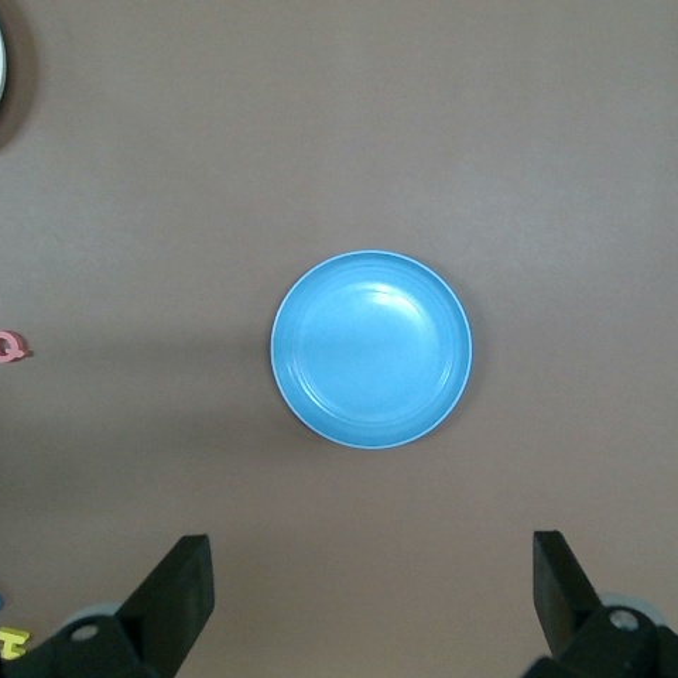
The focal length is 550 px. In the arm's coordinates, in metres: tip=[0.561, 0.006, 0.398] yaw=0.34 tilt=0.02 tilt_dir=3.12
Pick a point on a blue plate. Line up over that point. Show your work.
Blue plate: at (372, 351)
Spot straight below the gripper: (402, 358)
Gap right in the image: about -0.030 m
Gap up in the image: about 0.008 m
Image right, in the arm's axes = (cos(yaw), sin(yaw)) = (cos(0.34), sin(0.34)) = (0.943, 0.333)
Image up, in the arm's axes = (-sin(yaw), cos(yaw)) = (-0.333, 0.943)
Move = gap right * image right + gap up * image up = -0.030 * (0.943, 0.333) + 0.008 * (-0.333, 0.943) = (-0.031, -0.002) m
New position = tip + move = (0.561, 0.006) + (-0.031, -0.002) = (0.530, 0.004) m
Length of the move = sqrt((-0.031)^2 + (-0.002)^2) = 0.031 m
Already lined up (within 0.02 m)? 0.031 >= 0.02, so no
